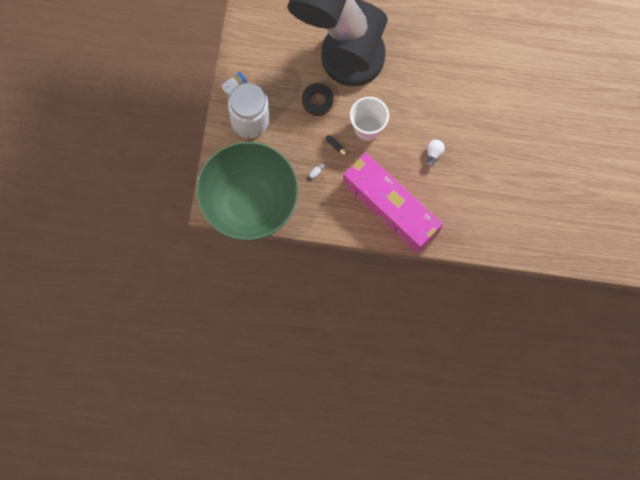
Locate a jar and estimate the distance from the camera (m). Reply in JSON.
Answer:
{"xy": [248, 110], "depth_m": 2.720}

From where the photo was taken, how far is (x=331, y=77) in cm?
286.0

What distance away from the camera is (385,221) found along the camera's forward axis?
2784mm

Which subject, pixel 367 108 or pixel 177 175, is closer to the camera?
pixel 367 108

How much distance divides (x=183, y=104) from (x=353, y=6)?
3.095 feet

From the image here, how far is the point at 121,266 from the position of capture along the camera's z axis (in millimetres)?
3413

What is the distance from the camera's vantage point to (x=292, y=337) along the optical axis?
337.7 centimetres

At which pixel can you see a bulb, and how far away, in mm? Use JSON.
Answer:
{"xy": [434, 152], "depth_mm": 2805}

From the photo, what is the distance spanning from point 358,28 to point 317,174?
11.86 inches

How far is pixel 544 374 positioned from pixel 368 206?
808 mm

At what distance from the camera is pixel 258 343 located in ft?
11.065

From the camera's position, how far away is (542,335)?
11.110 feet

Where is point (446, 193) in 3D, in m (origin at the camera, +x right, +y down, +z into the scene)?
(0.248, -0.091, 2.814)

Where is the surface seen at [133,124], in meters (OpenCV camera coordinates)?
(-0.455, -0.282, 3.500)

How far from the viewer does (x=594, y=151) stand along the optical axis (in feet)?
9.316

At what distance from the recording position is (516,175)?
111.23 inches

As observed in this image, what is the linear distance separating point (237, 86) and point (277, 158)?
15.8 centimetres

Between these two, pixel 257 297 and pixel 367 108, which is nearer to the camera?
pixel 367 108
